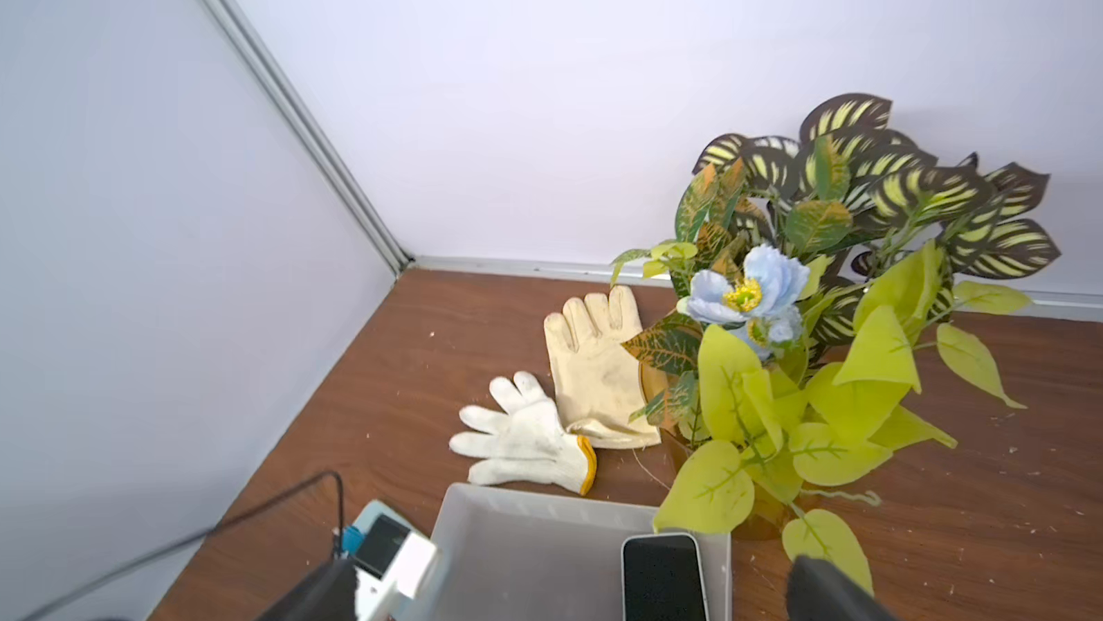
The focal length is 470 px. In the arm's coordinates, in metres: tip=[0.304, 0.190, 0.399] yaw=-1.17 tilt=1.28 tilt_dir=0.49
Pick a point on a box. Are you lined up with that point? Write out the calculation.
Box: pixel (515, 574)
Where the gripper would land, going straight down: below the image
Offset right in the image ≈ -0.154 m
Offset up in the image ≈ 0.144 m
Image right, in the arm's axes = (cos(yaw), sin(yaw)) = (cos(-1.17), sin(-1.17)) = (0.390, -0.921)
Image up, in the arm's axes = (-sin(yaw), cos(yaw)) = (0.921, 0.390)
Move = offset right × image right + offset up × image up = -0.154 × (0.390, -0.921) + 0.144 × (0.921, 0.390) = (0.073, 0.198) m
Goal = tip + move = (0.304, 0.190) + (0.073, 0.198) = (0.377, 0.388) m
Length of the move = √(0.073² + 0.198²) = 0.211 m
Lined up (within 0.02 m)? 0.211 ≥ 0.02, so no
